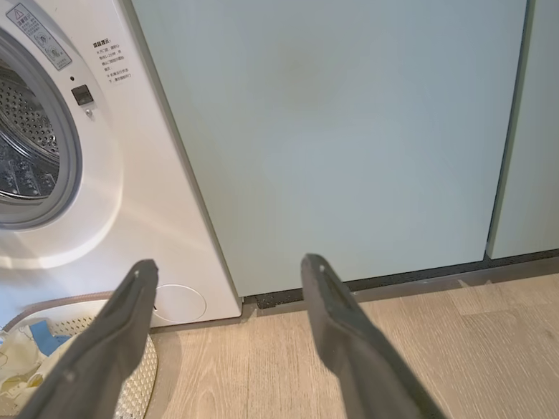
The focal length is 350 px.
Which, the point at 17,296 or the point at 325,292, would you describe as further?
the point at 17,296

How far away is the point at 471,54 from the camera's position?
43.5 centimetres

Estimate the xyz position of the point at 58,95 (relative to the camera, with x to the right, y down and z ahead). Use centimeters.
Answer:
(-29.0, -15.1, 42.9)

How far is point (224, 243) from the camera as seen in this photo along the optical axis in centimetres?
56.1

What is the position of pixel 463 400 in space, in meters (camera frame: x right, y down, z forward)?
(0.261, 0.273, 0.520)

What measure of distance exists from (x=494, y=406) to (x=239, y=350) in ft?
1.286

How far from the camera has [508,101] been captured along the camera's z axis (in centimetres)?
47.1

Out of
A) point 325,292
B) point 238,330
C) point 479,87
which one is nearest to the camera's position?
point 325,292

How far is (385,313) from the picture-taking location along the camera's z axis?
0.667 meters

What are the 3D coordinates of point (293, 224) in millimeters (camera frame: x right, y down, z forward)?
(20, 24, 549)

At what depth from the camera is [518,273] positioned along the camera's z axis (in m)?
0.676

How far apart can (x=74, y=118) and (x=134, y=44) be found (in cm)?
14.4

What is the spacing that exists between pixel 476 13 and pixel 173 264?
52.8cm

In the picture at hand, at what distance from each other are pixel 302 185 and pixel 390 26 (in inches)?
8.50

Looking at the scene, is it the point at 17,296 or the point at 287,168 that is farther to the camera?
the point at 17,296

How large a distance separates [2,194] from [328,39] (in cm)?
59.3

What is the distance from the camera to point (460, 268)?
0.637 m

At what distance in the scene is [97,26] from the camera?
0.372 m

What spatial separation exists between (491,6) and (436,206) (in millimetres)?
259

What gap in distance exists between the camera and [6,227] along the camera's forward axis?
21.24 inches

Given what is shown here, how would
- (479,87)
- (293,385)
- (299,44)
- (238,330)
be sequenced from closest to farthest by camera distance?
1. (299,44)
2. (479,87)
3. (293,385)
4. (238,330)

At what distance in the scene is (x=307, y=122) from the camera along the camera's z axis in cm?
46.0

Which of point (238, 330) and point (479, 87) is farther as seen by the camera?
point (238, 330)
